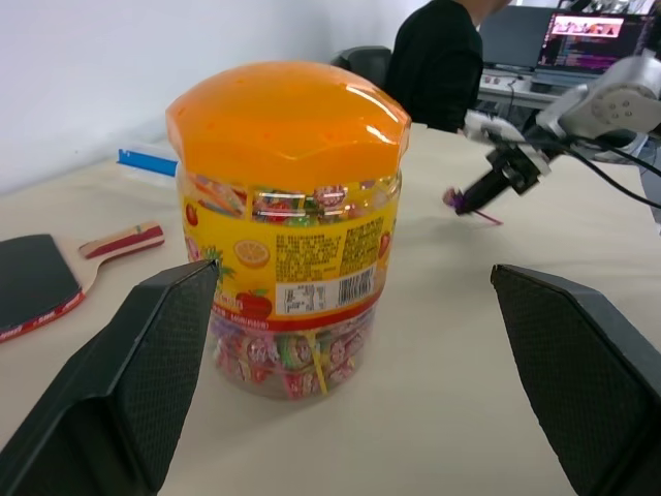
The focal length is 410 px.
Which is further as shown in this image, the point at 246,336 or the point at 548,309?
the point at 246,336

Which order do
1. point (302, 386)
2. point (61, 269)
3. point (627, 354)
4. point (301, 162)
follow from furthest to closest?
point (61, 269)
point (302, 386)
point (301, 162)
point (627, 354)

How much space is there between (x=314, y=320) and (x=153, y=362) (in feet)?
0.54

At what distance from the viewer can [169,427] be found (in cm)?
7.1

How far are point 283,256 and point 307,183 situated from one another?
1.52 inches

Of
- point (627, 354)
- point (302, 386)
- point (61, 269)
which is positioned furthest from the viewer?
point (61, 269)

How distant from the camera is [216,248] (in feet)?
0.67

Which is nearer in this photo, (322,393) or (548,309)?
(548,309)

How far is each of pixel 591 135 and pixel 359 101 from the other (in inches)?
13.26

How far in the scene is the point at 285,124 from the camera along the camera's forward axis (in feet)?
0.59

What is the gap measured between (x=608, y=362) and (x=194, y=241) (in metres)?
0.19

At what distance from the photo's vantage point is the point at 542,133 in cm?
43.2

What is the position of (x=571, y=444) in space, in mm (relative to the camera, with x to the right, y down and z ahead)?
(42, 34, 70)

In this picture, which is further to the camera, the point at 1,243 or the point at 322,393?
the point at 1,243

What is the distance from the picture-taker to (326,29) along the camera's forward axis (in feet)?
3.11

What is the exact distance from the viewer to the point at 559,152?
0.43 m

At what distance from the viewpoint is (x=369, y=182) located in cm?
19.5

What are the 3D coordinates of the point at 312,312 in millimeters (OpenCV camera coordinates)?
(-10, 34, 221)

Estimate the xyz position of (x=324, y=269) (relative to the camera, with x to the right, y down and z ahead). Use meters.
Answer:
(-0.003, 0.010, 0.207)

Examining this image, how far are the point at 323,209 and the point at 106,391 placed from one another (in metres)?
0.14

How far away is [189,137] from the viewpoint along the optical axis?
0.19m

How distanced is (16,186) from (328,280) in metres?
0.52

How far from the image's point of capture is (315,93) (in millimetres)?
195
